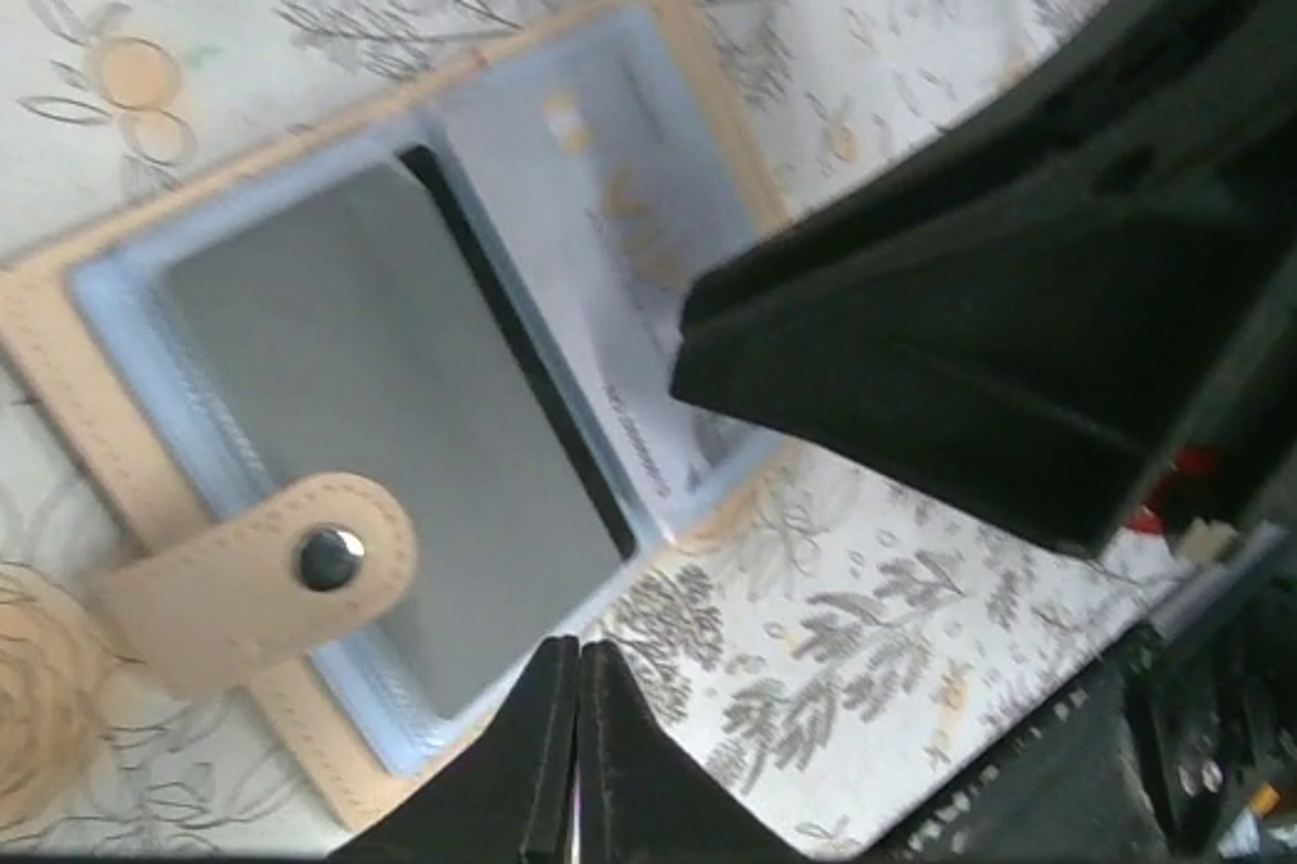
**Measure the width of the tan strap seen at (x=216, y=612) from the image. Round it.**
2 cm.

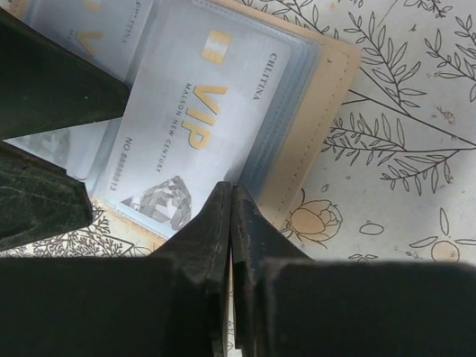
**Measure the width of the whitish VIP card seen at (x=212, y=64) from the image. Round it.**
5 cm.

